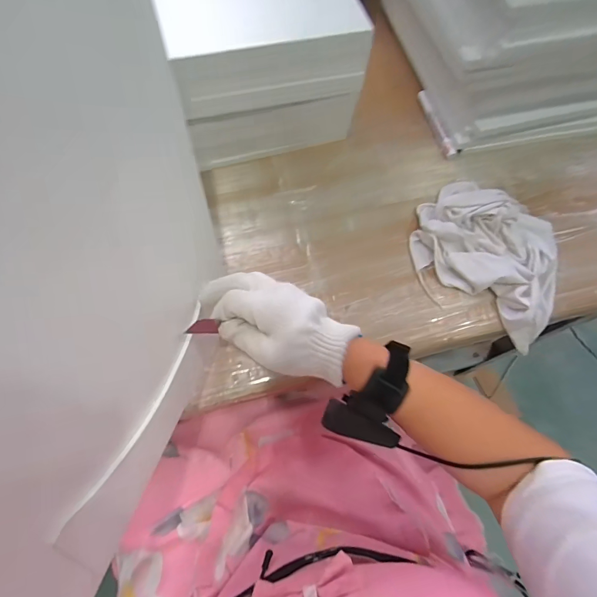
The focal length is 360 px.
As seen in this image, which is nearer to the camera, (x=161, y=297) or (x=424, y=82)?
(x=161, y=297)

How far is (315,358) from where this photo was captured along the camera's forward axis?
0.30 metres

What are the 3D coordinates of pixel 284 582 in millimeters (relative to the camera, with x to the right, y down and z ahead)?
(-12, 230, 290)

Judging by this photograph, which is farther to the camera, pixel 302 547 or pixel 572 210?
pixel 572 210

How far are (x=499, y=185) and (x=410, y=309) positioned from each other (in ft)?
0.86

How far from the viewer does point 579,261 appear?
1.751ft

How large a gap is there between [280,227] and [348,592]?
40.7cm

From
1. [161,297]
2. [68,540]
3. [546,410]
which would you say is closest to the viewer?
[68,540]

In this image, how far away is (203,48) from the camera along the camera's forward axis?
15.08 inches

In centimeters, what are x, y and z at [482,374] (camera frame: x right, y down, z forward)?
(59.7, 24.7, 115.8)

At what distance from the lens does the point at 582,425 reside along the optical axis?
1.16 metres

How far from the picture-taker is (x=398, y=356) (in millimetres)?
325

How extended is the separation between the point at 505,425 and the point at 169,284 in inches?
12.89

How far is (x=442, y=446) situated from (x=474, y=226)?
29.9 centimetres

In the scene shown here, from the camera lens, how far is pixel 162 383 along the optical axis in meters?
0.32

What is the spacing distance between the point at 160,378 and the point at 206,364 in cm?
10.6

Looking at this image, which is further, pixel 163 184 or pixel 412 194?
pixel 412 194

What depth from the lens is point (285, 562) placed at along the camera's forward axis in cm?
36.7

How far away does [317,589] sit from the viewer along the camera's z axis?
0.913ft

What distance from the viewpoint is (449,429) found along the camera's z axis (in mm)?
325

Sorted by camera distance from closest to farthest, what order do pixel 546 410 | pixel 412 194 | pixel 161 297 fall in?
pixel 161 297
pixel 412 194
pixel 546 410

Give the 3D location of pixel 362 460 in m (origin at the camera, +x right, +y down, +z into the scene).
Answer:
(0.081, 0.205, 0.451)

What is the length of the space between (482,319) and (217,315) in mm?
339
